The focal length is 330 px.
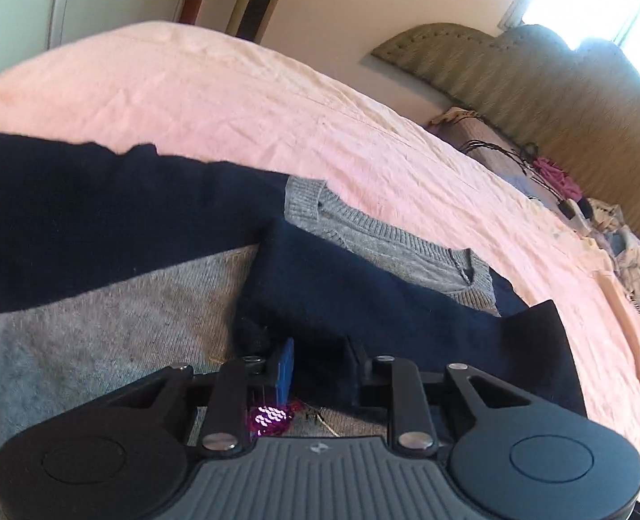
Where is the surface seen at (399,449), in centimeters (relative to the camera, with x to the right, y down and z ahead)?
(1.6, 3.7, 5.8)

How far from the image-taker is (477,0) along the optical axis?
826 millimetres

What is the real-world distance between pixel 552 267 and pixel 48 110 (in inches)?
22.76

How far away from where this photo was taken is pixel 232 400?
75 mm

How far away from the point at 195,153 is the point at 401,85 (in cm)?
111.9

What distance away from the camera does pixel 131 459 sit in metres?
0.05

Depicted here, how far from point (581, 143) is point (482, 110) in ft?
1.70

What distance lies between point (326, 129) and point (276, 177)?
0.13 meters

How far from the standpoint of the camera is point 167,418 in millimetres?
65

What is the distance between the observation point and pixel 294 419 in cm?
13.3

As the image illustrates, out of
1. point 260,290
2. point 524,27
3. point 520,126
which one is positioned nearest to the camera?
point 260,290

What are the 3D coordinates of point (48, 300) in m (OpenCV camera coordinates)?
(-0.120, 0.017, 0.112)

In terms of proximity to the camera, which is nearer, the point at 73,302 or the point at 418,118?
the point at 73,302

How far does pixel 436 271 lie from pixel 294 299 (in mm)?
133

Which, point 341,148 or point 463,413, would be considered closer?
point 463,413

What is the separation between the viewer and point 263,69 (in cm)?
38.1

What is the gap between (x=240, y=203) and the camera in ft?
0.65

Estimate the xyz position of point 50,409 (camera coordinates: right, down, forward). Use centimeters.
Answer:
(-10.2, 5.7, 8.7)

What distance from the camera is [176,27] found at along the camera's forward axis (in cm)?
38.7

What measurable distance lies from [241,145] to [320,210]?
0.271 feet

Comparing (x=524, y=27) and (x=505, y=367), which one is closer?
(x=505, y=367)

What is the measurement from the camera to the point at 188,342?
0.13m

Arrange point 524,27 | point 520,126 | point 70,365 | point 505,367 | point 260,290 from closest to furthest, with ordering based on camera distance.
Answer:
point 70,365
point 260,290
point 505,367
point 524,27
point 520,126
